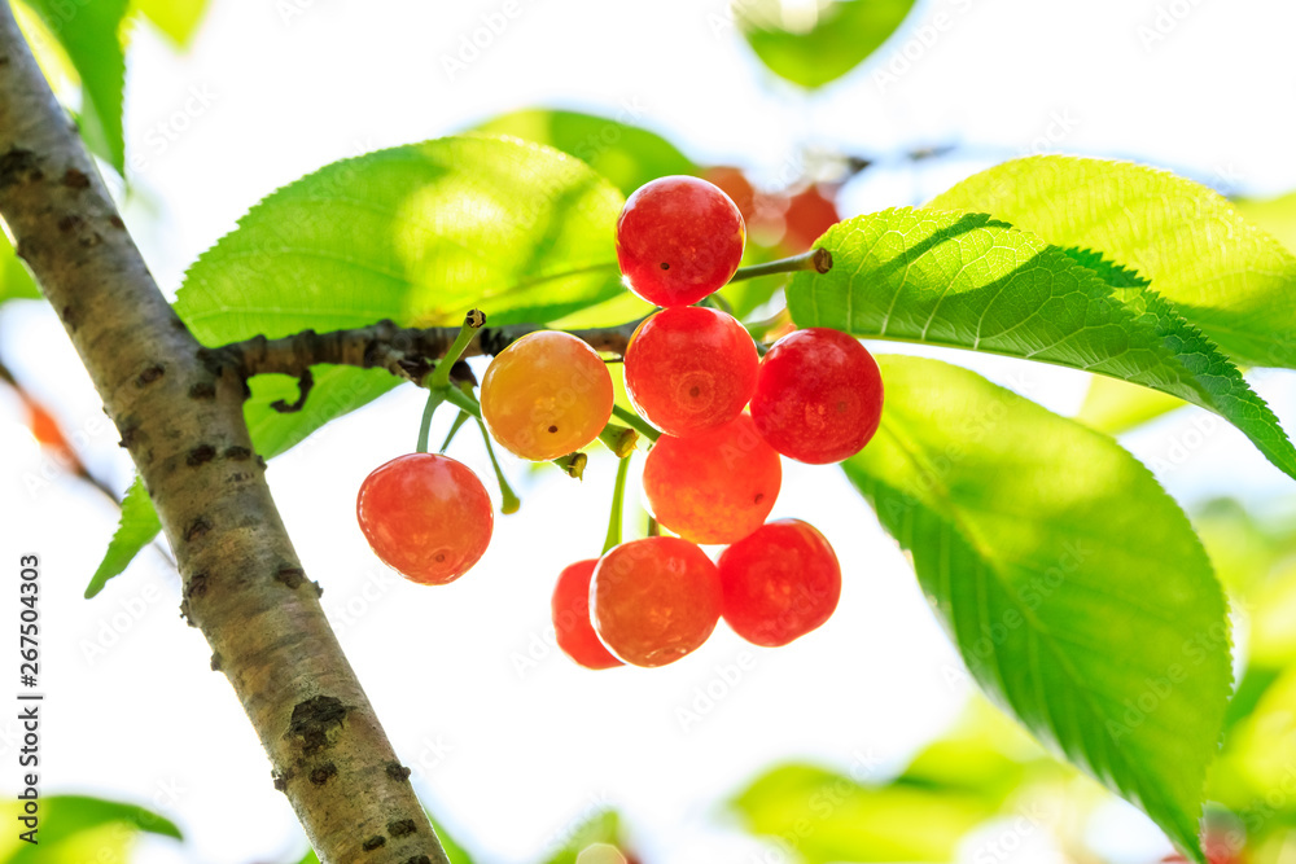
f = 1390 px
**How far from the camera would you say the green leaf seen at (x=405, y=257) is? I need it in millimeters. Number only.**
217

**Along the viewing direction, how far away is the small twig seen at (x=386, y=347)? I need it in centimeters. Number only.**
19.9

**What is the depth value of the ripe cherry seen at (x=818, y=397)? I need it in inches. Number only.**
7.1

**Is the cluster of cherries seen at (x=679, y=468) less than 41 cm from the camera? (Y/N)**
Y

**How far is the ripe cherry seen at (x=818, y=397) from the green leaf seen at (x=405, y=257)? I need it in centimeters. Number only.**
7.4

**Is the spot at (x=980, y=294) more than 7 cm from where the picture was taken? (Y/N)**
Y

